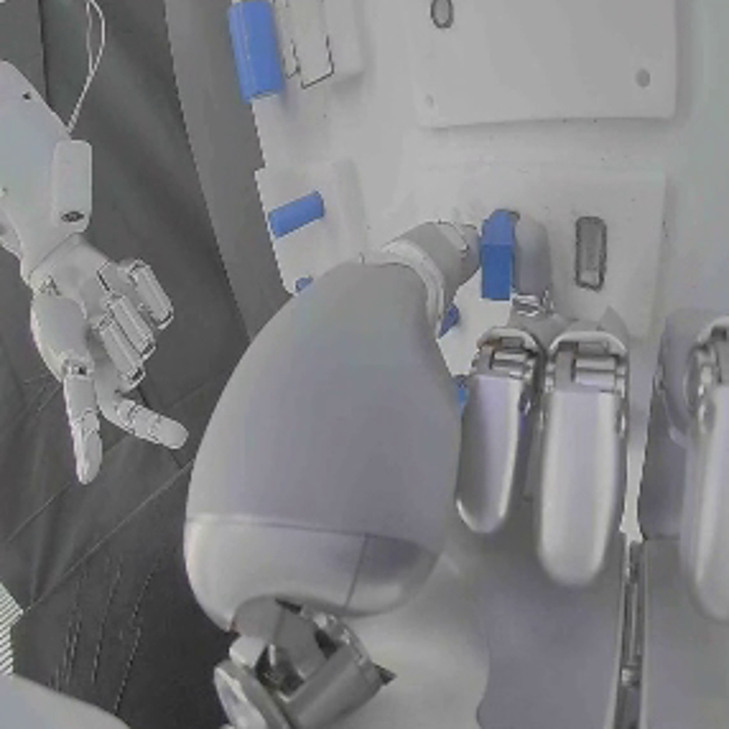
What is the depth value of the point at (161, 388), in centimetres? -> That's 124.8 cm.
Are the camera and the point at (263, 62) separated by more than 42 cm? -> no
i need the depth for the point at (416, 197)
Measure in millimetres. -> Depth: 167 mm.
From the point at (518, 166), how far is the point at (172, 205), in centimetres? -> They're about 127.5 cm apart.
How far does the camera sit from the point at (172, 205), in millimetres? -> Around 1087 mm.
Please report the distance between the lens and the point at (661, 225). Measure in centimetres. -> Looks like 8.2 cm.
